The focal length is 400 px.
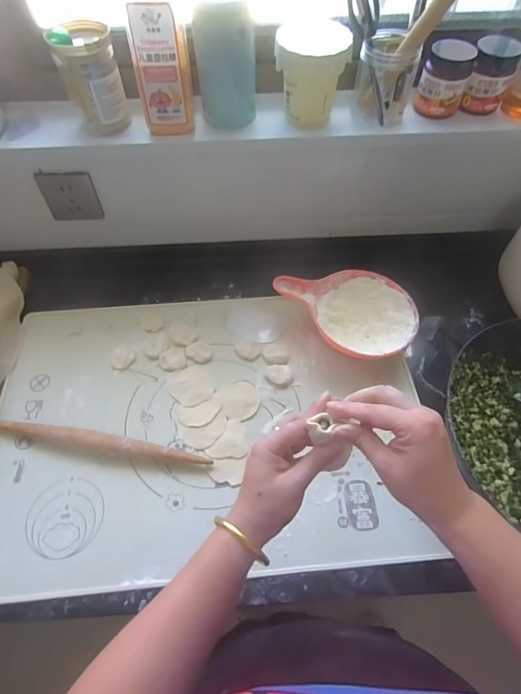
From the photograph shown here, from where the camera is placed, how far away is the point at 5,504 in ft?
1.787

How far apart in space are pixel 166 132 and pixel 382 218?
0.466 metres

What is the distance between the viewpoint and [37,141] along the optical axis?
605mm

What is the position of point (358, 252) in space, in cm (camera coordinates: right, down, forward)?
(26.0, -25.0, 105.4)

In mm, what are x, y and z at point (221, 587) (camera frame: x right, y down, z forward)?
(-31, 195, 320)

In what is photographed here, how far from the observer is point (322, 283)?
668 mm

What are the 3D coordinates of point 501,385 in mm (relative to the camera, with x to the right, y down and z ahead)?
(362, 59, 597)

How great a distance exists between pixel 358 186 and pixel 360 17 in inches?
12.11

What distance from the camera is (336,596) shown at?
48.5 centimetres

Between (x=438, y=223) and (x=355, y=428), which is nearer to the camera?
(x=355, y=428)

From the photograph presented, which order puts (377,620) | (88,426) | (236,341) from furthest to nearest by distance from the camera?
(377,620) > (236,341) > (88,426)

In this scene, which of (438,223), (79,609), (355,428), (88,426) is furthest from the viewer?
(438,223)

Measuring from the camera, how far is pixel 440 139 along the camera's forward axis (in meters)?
0.700

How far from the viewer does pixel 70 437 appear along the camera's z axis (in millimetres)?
564

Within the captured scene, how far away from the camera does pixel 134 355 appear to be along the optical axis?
0.663 m

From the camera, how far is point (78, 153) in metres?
0.625

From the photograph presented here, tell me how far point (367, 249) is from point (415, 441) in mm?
836

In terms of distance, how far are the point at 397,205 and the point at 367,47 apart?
0.312m

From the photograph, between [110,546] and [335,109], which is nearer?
[110,546]

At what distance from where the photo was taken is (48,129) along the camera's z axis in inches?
24.49

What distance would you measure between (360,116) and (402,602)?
1.178 metres

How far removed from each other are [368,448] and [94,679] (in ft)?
0.873

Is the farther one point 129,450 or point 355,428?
point 129,450
